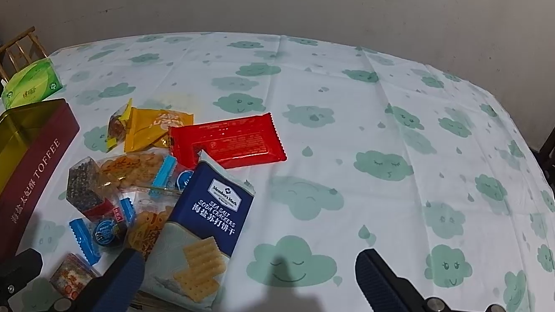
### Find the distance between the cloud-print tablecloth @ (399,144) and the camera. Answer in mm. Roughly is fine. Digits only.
279

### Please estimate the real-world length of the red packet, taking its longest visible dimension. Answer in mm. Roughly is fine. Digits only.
110

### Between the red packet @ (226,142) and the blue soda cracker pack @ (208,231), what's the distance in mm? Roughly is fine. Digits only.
104

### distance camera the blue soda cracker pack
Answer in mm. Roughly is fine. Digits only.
183

